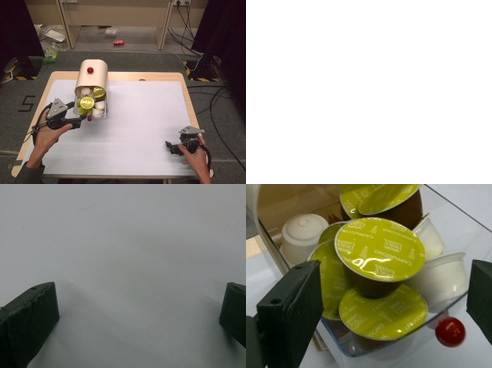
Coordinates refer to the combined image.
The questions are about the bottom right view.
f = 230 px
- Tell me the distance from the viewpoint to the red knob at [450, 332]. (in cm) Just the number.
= 13.0
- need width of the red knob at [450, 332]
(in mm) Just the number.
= 16
